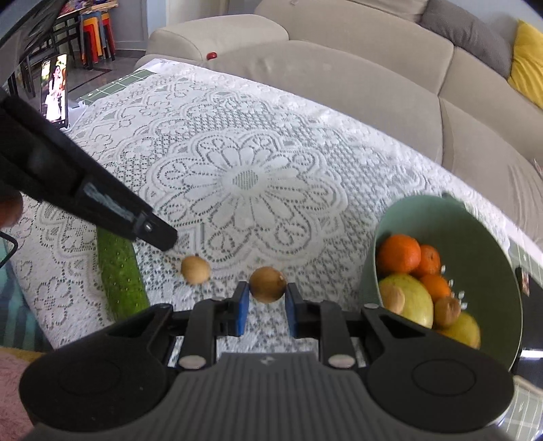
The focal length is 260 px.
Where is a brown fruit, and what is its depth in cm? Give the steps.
Position in the image: (267, 283)
Edges: (259, 268), (275, 301)
Apparent span = sqrt((275 - 259)**2 + (301 - 268)**2) = 37 px
Physical span ~ 2.1 cm
Depth = focal length * physical span / apparent span = 260 * 2.1 / 37 = 14.8 cm
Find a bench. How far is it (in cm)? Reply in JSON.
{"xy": [339, 84], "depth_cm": 58.2}
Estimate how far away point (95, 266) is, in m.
0.227
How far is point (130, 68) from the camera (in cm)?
168.6
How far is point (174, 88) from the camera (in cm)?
48.2
